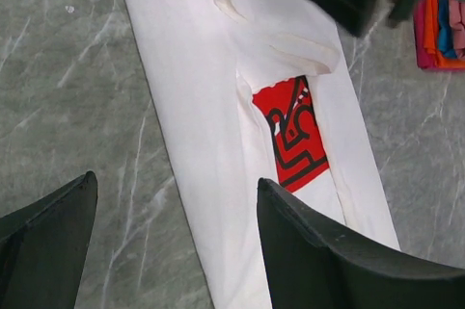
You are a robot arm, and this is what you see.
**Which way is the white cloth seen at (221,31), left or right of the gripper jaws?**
right

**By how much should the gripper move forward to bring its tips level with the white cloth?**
247 mm

